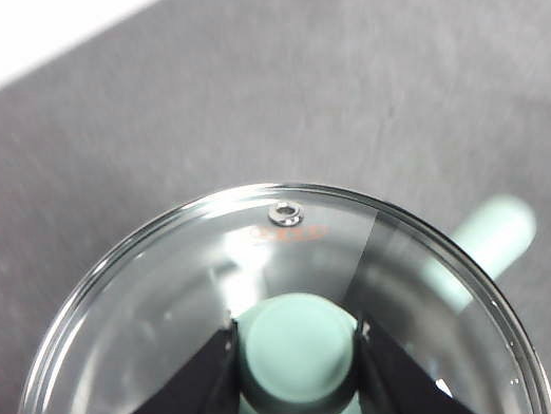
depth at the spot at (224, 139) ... 0.428 m
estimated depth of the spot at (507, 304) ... 0.156 m
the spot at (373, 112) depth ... 0.450 m
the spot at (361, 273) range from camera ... 0.173 m
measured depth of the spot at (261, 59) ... 0.488 m
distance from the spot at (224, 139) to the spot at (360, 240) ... 0.271 m
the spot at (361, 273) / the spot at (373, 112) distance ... 0.305 m
